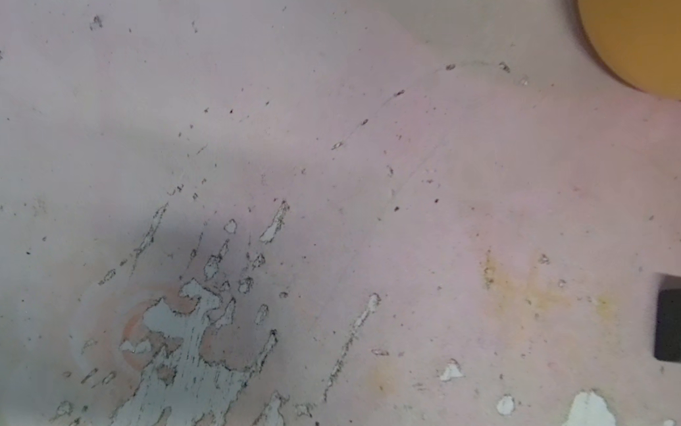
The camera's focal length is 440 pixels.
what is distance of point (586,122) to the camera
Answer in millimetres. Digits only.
202
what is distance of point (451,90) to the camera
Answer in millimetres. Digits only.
190
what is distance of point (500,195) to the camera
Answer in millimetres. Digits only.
187
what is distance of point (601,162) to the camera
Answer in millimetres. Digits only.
201
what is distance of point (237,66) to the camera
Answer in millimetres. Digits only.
168
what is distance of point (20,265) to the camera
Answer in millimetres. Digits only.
132
